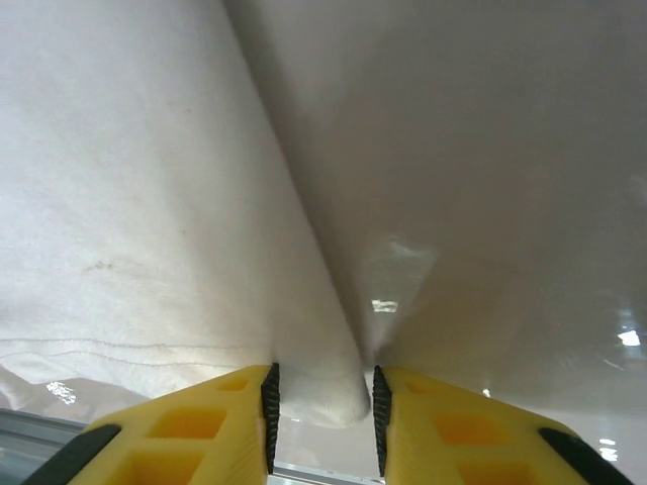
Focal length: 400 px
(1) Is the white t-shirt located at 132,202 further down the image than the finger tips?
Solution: No.
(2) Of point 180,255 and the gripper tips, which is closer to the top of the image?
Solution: Point 180,255.
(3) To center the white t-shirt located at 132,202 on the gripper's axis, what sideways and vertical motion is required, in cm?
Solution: 4.0 cm left / 4.3 cm up.
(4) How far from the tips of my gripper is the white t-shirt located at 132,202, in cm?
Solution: 5.9 cm.
